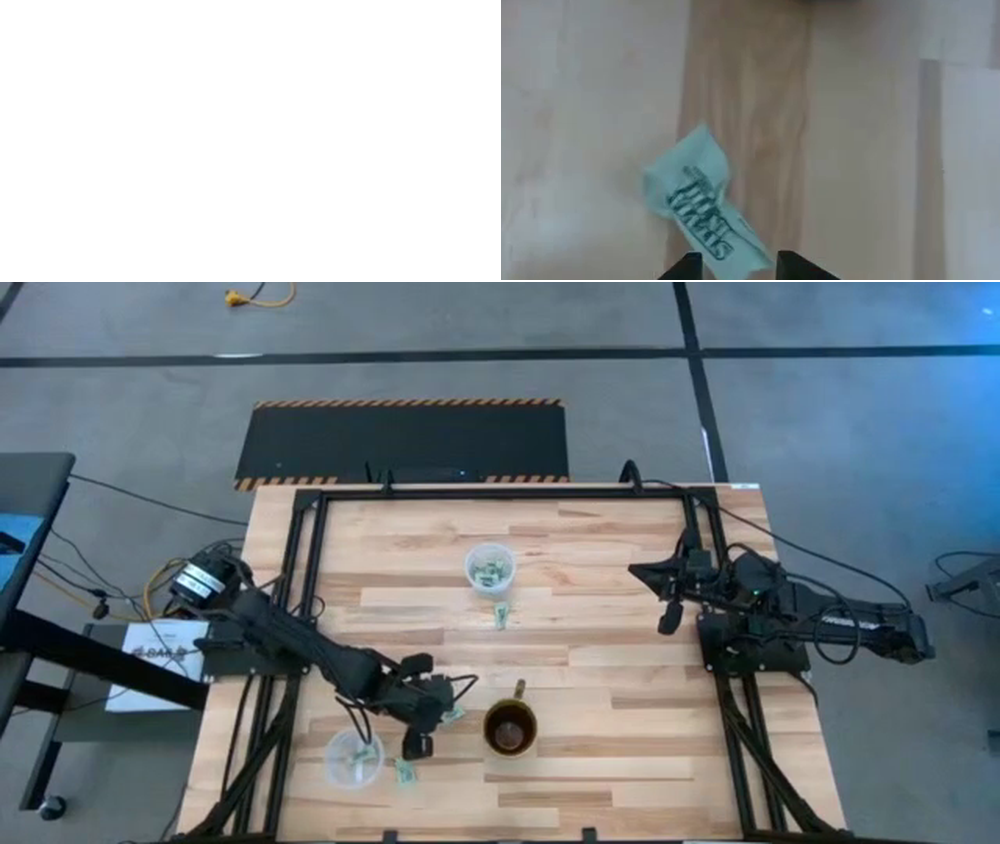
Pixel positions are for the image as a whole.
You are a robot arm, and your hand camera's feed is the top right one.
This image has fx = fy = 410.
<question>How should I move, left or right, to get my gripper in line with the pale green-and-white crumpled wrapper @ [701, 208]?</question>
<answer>Left!</answer>
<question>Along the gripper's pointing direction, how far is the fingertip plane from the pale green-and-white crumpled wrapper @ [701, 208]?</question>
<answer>Still 31 mm.</answer>
